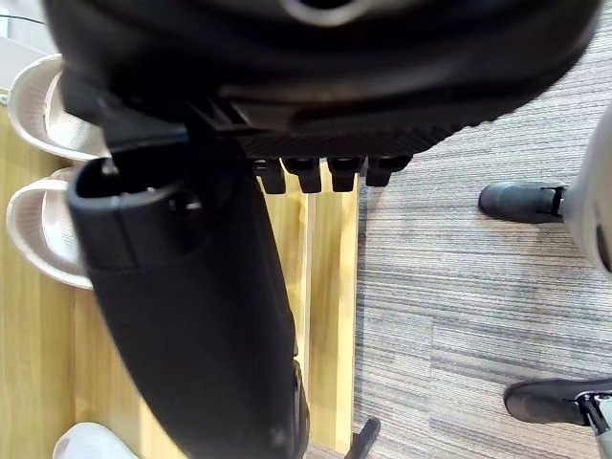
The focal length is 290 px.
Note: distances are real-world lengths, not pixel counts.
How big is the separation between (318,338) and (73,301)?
1.211 feet

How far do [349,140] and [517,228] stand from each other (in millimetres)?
540

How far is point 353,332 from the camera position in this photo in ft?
1.721

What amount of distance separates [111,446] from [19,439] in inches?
4.54

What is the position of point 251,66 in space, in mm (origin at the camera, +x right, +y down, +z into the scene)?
(-9, -24, 41)

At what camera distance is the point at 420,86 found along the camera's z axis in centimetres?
4.4

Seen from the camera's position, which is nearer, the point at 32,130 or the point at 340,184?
the point at 340,184

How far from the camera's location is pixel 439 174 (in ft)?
1.784

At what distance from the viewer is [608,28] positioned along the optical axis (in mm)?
424

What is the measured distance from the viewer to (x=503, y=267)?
492 mm

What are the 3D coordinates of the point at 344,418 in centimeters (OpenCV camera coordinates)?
(5.9, 33.5, 52.3)

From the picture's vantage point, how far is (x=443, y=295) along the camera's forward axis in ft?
1.764

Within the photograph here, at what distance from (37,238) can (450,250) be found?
1.852 ft

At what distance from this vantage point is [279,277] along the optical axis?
0.063 metres

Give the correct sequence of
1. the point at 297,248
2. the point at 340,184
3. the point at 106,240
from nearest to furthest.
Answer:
the point at 106,240 → the point at 340,184 → the point at 297,248

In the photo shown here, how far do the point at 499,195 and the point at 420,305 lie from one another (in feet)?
0.789

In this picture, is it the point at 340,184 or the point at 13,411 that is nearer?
the point at 340,184

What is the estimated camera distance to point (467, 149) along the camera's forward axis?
52.1 cm

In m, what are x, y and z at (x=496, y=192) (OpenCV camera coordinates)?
(0.308, -0.070, 0.479)

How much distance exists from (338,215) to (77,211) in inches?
19.30

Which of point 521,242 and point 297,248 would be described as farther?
point 521,242

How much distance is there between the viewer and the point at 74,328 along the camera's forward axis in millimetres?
319

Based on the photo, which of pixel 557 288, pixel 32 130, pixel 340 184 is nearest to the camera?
pixel 340 184
